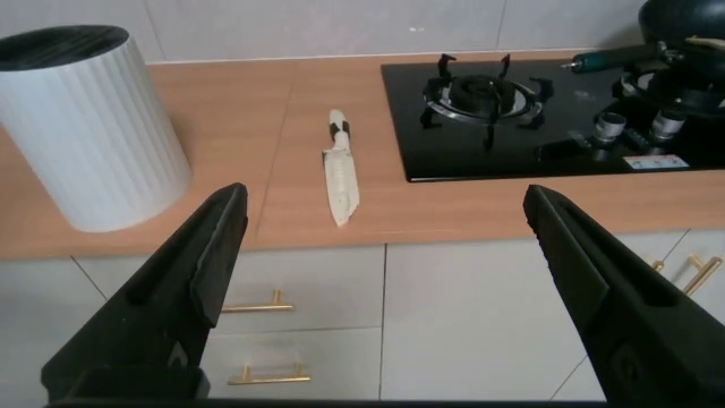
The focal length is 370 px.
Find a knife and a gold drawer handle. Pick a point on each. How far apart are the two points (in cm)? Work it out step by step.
Knife: pixel (343, 194), depth ≈ 46.5 cm
Gold drawer handle: pixel (706, 268), depth ≈ 50.5 cm
Difference across the image ≈ 51.4 cm
Depth difference = 50.5 − 46.5 = 4.0 cm
Straight-line distance = √(difference across the image² + depth difference²) = √(51.4² + 4.0²) = 51.6 cm
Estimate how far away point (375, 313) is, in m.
0.587
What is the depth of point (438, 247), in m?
0.465
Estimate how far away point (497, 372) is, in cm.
81.1
